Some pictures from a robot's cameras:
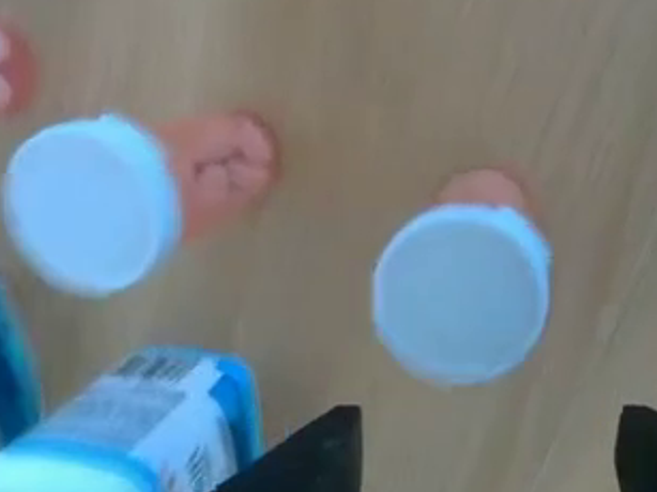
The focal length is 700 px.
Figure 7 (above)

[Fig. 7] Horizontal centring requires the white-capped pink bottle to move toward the left.
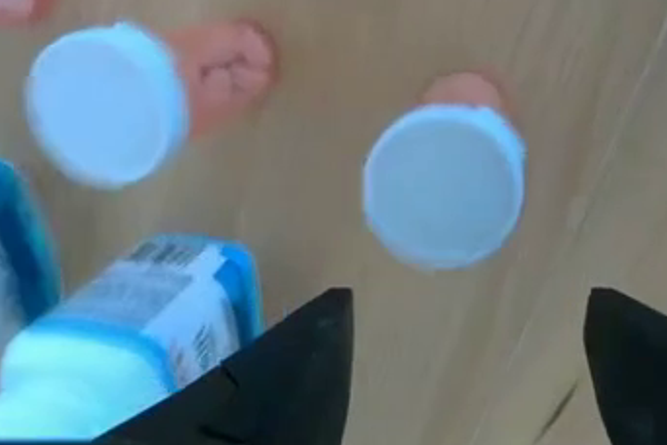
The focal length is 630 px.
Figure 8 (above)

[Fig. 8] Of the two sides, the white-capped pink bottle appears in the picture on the right.
